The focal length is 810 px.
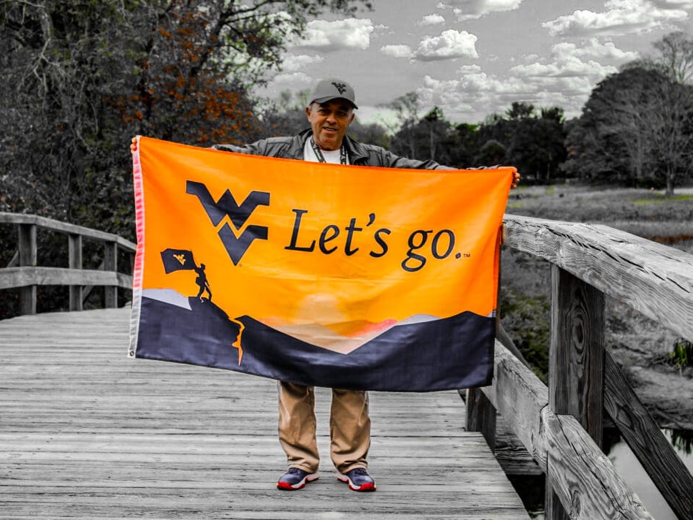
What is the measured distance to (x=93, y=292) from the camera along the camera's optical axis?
16.8 m

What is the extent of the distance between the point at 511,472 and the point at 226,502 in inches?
87.9

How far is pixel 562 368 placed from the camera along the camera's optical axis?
2655 millimetres

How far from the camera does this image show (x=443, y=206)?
3242 mm

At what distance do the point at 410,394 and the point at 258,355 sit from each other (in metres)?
1.98

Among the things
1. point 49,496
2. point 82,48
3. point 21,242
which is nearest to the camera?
point 49,496

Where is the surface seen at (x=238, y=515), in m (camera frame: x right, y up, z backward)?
(-0.41, -0.97, -3.05)

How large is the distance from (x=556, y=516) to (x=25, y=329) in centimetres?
616

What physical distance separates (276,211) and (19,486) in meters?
1.55

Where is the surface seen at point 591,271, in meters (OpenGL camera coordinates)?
(0.69, -0.03, -2.29)

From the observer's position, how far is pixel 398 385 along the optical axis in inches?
126

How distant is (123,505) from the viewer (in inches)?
123

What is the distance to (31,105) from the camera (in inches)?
533

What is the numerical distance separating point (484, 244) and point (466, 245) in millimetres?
73

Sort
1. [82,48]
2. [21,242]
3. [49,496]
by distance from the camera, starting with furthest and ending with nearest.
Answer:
[82,48] > [21,242] > [49,496]

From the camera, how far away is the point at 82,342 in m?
6.88

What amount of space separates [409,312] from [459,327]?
8.2 inches

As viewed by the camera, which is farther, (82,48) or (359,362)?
(82,48)

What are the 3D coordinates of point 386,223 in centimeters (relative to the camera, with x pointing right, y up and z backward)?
(16, 15, -325)

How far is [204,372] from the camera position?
18.4ft

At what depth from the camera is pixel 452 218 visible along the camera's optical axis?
323 centimetres

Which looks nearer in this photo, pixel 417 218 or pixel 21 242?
pixel 417 218
